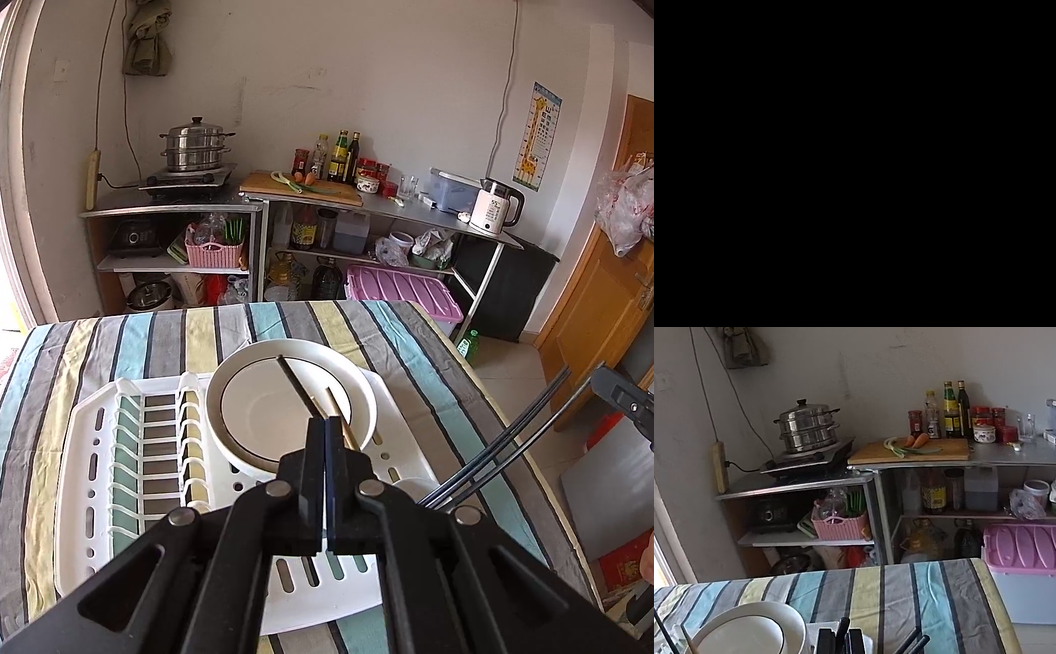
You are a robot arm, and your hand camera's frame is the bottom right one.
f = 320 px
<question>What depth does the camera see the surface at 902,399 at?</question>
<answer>4.8 feet</answer>
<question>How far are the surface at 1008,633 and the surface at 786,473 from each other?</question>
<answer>3.5 feet</answer>
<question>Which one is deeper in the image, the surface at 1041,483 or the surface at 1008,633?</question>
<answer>The surface at 1041,483</answer>
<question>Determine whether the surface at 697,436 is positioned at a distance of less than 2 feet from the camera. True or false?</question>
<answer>False</answer>
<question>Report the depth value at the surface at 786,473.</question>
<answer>4.2 feet</answer>
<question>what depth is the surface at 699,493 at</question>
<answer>4.2 feet</answer>
